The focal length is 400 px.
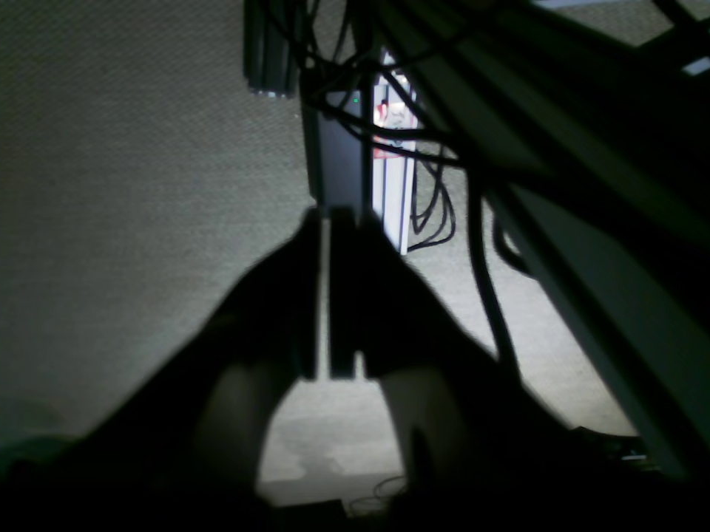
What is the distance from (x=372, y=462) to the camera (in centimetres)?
141.6

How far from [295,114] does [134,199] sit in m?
0.34

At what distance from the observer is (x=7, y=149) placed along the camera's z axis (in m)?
0.64

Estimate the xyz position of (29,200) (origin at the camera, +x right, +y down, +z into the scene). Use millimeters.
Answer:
(-589, -119, 703)

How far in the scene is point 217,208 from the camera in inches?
29.13

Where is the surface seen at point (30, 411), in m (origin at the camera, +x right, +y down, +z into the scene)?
(-0.948, 0.425, 1.125)

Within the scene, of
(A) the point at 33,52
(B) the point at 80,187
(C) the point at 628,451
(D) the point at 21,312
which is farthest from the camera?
(C) the point at 628,451

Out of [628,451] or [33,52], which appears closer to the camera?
[33,52]

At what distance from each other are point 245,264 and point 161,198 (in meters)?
0.20

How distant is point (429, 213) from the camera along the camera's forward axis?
27.58 inches

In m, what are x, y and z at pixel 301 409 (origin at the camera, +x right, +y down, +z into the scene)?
(-0.158, 0.424, 1.174)

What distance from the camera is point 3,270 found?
799 mm

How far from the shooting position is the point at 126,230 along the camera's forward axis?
75.5cm

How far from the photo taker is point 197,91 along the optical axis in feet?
1.99

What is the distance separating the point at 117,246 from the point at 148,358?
0.36 m

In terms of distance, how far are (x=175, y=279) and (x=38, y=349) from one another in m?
0.45

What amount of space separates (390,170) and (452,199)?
15.2 centimetres

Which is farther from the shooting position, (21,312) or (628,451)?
(628,451)

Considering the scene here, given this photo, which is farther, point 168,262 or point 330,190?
point 168,262

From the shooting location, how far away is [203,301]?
0.89 m

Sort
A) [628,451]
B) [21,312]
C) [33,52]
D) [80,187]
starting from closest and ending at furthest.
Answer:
[33,52]
[80,187]
[21,312]
[628,451]

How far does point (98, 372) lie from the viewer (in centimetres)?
102.4

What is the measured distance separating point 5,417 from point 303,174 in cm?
120.9
